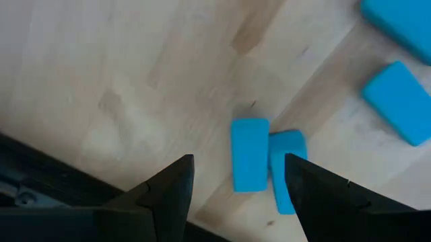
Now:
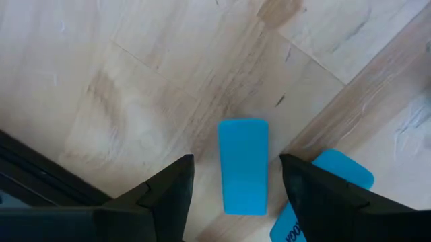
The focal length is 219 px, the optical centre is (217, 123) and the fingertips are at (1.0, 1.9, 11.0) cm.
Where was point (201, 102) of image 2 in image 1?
[192, 109]
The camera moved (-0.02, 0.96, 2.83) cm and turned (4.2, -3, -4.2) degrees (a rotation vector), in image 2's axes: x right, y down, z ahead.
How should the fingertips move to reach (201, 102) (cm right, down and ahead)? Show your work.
Same point in image 1: (192, 109)
Lens distortion: small
With the camera's turn undone = (192, 109) rotated by (-4.2, 3, 4.2) degrees = (204, 124)
Shift in y = 124 - 102 = 22 px
Pixels from centre = 124 - 123 = 1 px
Depth = (focal length * move down - pixels from centre * move ahead) / shift = (219 * 0.96 - 1 * 2.83) / 22 = (210.24 - 2.83) / 22 = 207.41 / 22 = 9.4 cm
Right of the camera = (x - centre x) * depth / focal length = (201 - 217) * 9.4 / 219 = -0.7 cm
Down from the camera = (y - centre y) * depth / focal length = (102 - 123) * 9.4 / 219 = -0.9 cm
Offset = (right, down, depth) - fingertips = (-0.7, -0.9, 9.4) - (1.0, 1.9, 11.0) = (-1.7, -2.8, -1.6) cm
If I closed now, would that point be between the fingertips? no
